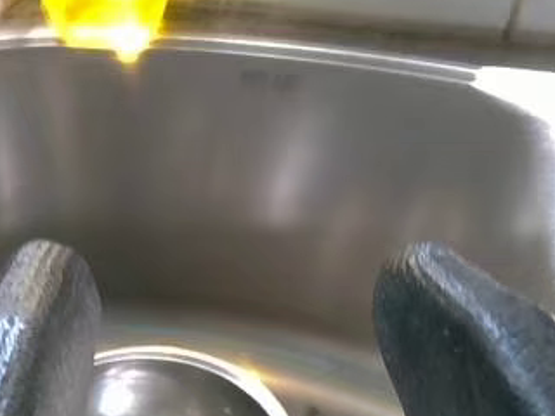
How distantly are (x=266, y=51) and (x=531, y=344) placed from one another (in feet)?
0.99

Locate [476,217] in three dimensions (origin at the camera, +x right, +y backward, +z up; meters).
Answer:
(0.095, -0.359, -0.005)

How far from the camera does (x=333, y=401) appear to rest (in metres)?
0.40

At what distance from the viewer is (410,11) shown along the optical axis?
0.39 metres

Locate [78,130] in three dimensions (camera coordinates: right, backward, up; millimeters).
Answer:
(-108, -373, 42)

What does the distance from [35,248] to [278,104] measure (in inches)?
11.28

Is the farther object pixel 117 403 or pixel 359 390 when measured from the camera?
pixel 359 390

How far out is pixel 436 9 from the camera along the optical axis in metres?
0.39

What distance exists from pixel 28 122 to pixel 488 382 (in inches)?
13.16

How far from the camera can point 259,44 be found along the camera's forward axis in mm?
362

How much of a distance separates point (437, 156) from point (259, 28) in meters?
0.12

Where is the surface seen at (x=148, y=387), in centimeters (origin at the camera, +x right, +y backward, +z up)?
(-6.5, -34.5, -9.0)

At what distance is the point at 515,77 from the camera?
34.0cm

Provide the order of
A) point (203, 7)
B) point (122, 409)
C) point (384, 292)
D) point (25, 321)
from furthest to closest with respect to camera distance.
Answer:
1. point (203, 7)
2. point (122, 409)
3. point (384, 292)
4. point (25, 321)

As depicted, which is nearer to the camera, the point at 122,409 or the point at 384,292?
the point at 384,292

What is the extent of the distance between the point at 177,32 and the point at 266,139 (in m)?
0.07

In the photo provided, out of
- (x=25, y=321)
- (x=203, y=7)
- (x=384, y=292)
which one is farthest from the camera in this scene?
(x=203, y=7)

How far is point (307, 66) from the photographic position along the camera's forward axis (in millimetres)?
357

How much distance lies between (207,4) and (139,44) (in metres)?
0.06

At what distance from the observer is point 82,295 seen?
0.286 feet

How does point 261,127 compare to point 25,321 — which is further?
point 261,127

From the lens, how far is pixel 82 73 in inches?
14.31

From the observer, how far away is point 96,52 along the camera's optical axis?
36.2 centimetres
